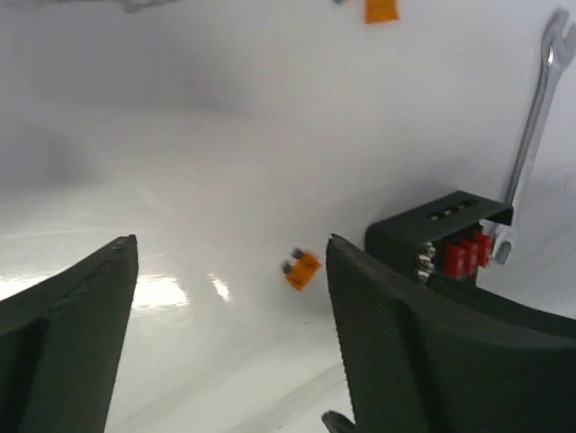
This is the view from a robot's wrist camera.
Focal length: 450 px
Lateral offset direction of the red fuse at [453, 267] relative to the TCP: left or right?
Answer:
right
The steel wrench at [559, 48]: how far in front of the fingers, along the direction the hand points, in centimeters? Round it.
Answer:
17 centimeters
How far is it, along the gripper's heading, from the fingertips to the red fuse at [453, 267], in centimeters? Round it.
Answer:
4 centimeters
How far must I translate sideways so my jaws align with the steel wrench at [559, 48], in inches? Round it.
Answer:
right by 9 inches
